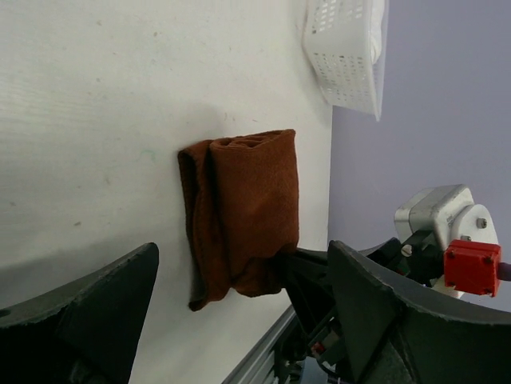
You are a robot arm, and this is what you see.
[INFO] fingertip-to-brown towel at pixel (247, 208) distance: 10.0 centimetres
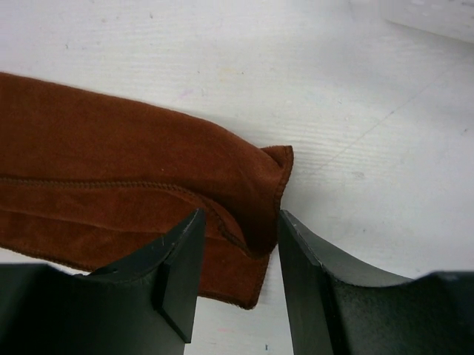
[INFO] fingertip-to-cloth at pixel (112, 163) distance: 14.1 centimetres
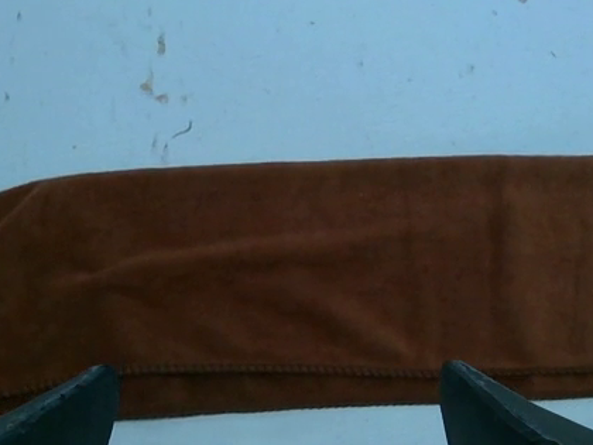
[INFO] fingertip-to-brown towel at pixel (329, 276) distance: 18.1 centimetres
